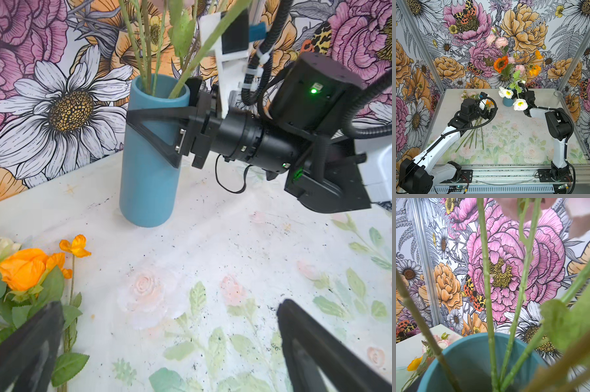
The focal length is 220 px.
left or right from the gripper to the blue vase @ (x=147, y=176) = left
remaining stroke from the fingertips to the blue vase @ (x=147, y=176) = 8.6 in
